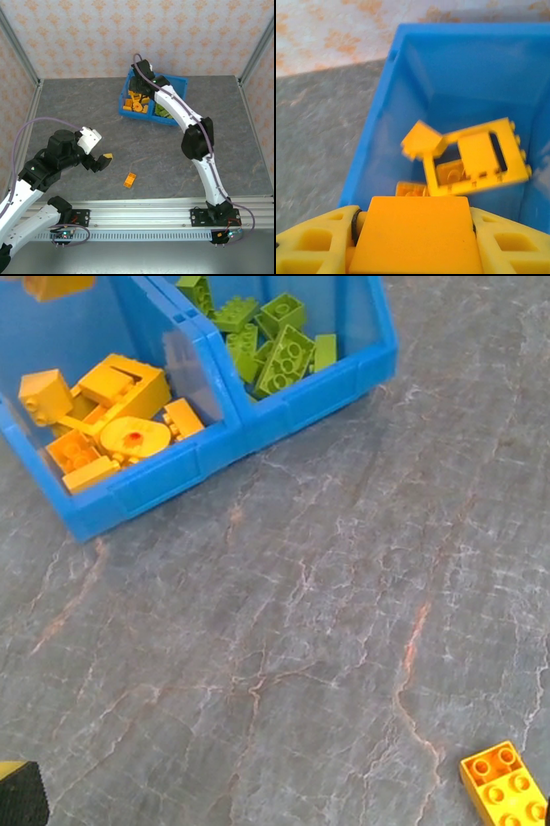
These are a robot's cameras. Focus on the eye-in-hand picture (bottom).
What do the fingertips have to move, sideways, up/down and forward/back, to reach the lone small orange brick near (512, 807)? Right: 118 millimeters, down: 155 millimeters and forward: 135 millimeters.
